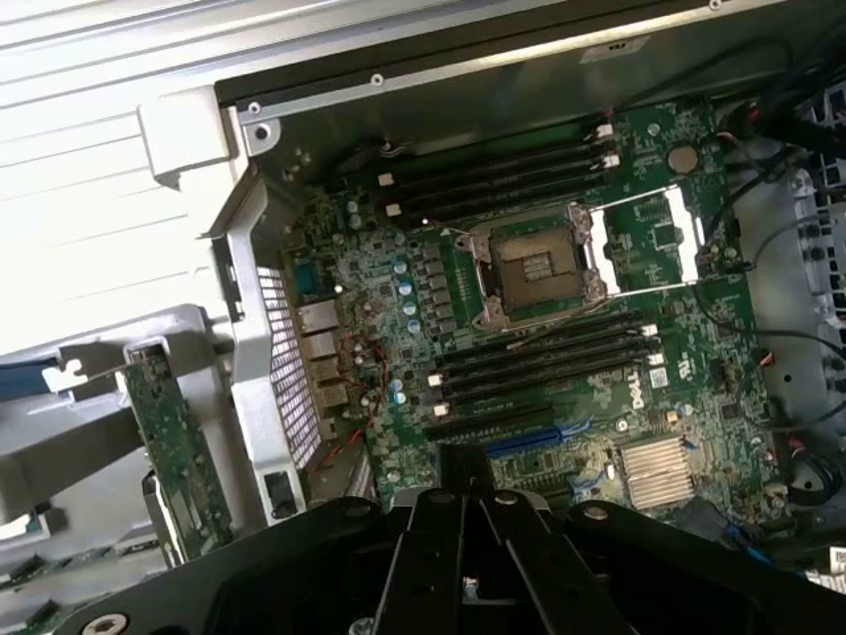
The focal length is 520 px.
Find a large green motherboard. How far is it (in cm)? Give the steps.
Pixel: (477, 334)
Endpoints: (490, 142), (561, 504)
Apparent size = √((561 − 490)² + (504 − 142)²) = 369 px
Real size ≈ 25.5 cm
Distance from the camera = focal length × real size ÷ apparent size = 520 × 25.5 ÷ 369 = 35.9 cm
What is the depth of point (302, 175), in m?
0.305
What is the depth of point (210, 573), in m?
0.084
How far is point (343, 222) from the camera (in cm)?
35.5
